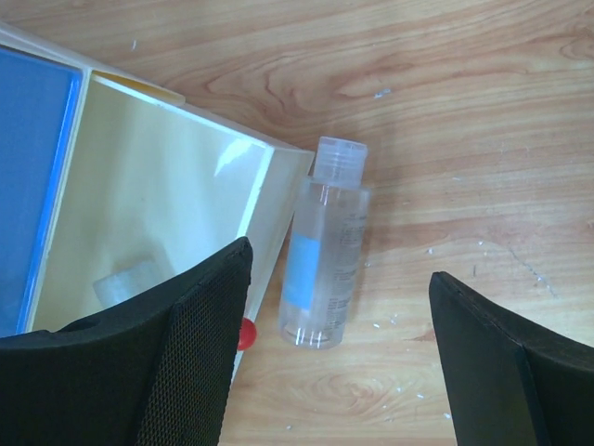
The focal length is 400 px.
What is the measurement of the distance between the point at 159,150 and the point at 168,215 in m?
0.042

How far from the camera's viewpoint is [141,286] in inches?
10.55

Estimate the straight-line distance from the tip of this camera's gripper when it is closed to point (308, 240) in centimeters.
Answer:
7.7

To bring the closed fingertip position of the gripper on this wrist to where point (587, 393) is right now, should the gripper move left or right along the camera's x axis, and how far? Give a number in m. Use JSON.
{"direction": "right", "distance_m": 0.023}

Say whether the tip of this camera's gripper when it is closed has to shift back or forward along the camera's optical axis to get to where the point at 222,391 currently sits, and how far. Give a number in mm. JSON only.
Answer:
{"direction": "back", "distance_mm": 26}

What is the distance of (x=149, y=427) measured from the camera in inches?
3.05

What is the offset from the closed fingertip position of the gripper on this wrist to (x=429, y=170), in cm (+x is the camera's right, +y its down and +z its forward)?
(6.2, -5.1, 8.1)

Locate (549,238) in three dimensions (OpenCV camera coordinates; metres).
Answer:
(0.145, 0.009, 0.215)

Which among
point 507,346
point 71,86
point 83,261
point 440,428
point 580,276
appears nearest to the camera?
point 507,346

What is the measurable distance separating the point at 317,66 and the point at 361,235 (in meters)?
0.104

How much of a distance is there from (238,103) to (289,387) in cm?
19.2

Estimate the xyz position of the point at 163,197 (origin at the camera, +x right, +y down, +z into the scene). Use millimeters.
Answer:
(-88, -17, 278)

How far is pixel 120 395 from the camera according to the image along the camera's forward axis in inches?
2.64

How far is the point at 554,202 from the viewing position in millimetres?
211

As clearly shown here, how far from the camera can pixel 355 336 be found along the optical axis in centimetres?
25.7

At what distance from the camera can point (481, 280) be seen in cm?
22.9

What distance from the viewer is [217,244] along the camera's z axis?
27.4 centimetres

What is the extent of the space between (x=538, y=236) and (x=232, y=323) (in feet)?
0.596

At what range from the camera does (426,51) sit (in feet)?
0.726

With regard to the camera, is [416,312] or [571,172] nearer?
[571,172]

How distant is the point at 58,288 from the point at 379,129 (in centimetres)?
25.8

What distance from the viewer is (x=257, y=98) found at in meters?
0.254

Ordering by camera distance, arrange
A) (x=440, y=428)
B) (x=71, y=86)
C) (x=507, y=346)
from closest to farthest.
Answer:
(x=507, y=346) < (x=71, y=86) < (x=440, y=428)

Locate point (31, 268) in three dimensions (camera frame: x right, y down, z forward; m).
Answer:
(-0.130, 0.022, 0.211)

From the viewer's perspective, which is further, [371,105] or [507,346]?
[371,105]

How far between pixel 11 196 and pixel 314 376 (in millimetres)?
195
